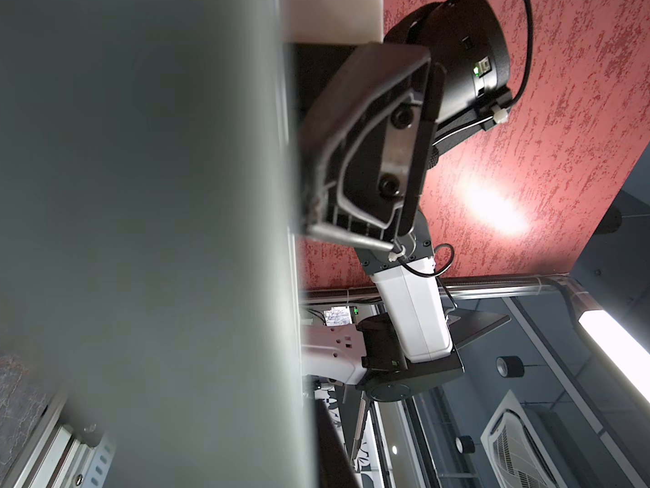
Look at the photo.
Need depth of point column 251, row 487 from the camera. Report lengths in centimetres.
6.1

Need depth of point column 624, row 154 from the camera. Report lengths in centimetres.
65.3

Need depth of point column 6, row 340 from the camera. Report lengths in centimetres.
23.8

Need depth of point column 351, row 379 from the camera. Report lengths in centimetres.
39.8

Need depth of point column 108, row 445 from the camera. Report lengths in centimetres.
35.7

